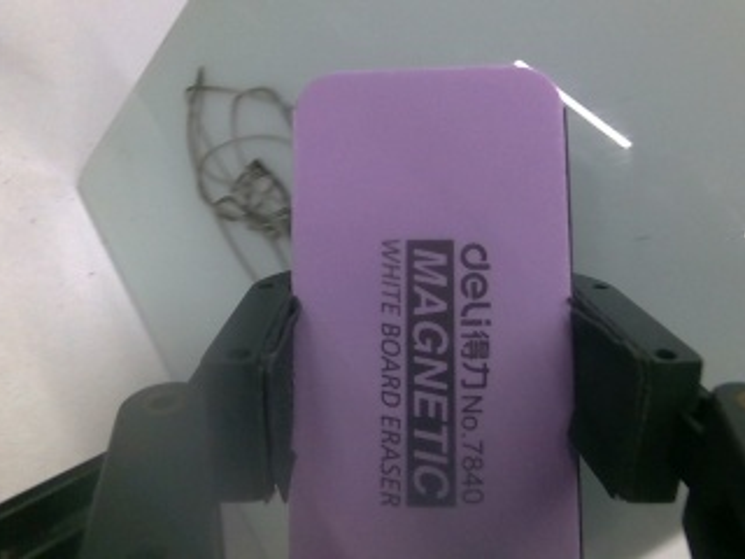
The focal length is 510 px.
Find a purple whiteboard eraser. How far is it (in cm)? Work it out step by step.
Pixel: (434, 471)
Opposite edges: (301, 313), (566, 313)
Span in the image = 566 - 301 = 265 px
Real span: about 4.0 cm
Distance from the camera = focal length * real span / span in the image = 510 * 4.0 / 265 = 7.7 cm
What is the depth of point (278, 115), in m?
0.156
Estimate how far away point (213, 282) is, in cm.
16.4
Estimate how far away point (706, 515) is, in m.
0.063
